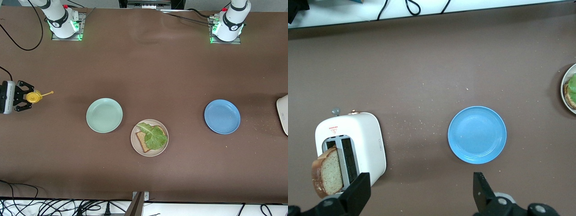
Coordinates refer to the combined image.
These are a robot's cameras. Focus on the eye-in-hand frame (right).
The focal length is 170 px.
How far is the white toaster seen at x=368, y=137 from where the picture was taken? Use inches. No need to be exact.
Around 20 inches.
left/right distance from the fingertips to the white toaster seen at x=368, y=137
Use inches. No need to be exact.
Left by 7 inches.
